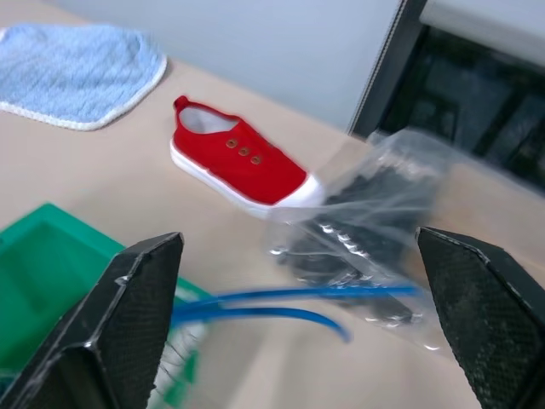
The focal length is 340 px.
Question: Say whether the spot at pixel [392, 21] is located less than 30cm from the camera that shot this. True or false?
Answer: False.

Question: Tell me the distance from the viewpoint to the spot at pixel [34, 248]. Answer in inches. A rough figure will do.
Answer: 7in.

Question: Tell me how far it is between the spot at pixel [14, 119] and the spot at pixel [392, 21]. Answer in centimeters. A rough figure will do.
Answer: 50cm.

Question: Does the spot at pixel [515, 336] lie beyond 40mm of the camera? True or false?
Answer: True.

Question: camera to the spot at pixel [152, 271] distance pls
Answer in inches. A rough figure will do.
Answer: 3in.

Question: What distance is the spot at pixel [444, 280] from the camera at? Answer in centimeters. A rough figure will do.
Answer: 9cm.

